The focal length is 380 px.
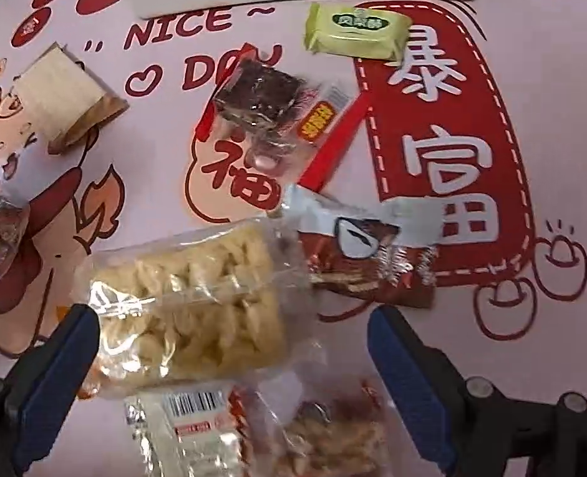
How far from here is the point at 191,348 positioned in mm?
144

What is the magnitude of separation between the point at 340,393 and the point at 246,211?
10.6 centimetres

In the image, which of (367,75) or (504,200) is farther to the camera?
(367,75)

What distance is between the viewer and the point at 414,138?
20.7 cm

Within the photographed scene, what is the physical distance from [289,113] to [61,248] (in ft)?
0.53

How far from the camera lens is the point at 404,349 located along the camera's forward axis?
96 mm

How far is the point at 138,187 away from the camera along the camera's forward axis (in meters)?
0.21

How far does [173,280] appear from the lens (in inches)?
5.78

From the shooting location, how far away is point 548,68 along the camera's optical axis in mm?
214

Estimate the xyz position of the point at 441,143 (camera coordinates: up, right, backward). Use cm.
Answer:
(5.2, 8.7, -20.4)

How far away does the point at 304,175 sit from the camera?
0.635 ft

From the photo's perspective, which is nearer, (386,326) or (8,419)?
(8,419)

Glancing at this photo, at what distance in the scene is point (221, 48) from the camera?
0.24 metres

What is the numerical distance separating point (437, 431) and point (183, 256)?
0.11 meters

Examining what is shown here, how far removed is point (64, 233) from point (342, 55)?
0.21m

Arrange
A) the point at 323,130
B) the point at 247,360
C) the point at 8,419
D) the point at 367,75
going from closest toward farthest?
the point at 8,419, the point at 247,360, the point at 323,130, the point at 367,75

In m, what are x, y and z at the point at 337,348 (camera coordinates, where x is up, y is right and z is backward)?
(-0.053, 0.022, -0.178)

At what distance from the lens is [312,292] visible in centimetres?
18.6

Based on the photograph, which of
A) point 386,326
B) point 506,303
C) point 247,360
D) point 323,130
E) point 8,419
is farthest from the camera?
point 323,130

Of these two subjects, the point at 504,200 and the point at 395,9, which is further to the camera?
the point at 395,9

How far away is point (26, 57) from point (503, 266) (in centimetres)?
43.0

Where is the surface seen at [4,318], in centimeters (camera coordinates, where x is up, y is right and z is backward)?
(-5.9, -18.9, -19.7)

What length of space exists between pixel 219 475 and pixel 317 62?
0.24m
